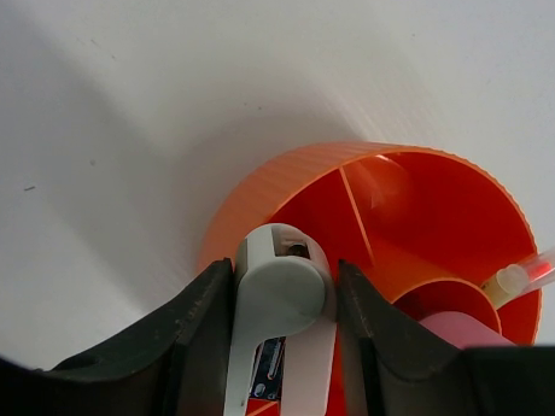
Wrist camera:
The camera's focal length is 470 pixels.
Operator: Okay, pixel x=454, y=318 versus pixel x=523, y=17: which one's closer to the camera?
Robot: Pixel x=454, y=318.
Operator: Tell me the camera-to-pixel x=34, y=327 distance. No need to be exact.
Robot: About 9 inches.
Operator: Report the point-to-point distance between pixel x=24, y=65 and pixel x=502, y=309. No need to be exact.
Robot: About 10 inches.
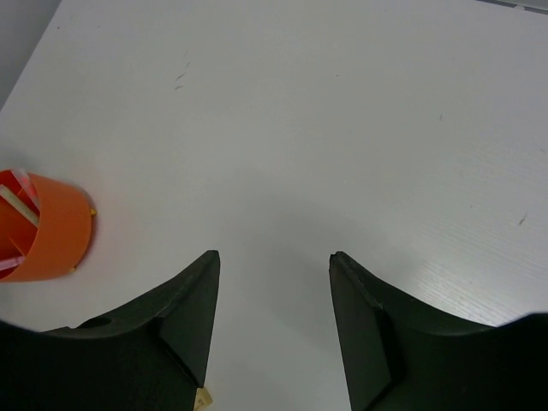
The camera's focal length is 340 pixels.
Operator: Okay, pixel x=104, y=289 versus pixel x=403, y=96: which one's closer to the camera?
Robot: Pixel x=403, y=96.
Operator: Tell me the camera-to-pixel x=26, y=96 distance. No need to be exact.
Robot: About 24 inches.
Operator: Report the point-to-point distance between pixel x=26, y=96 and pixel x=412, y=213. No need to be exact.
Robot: About 27 inches.
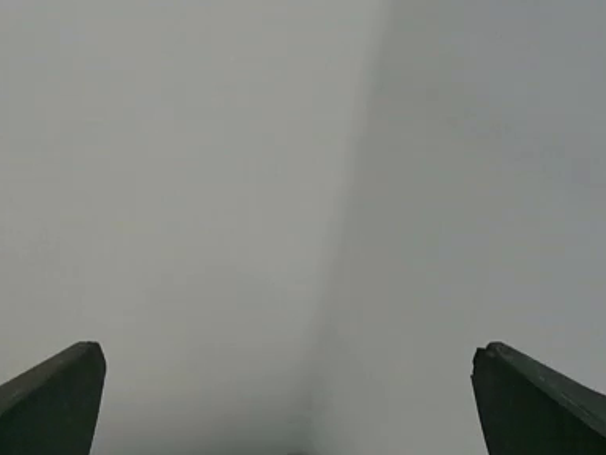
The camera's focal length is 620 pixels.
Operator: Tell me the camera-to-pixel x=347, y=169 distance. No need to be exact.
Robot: About 34 inches.
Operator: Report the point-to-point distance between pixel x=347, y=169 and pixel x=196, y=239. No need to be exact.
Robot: About 9 inches.
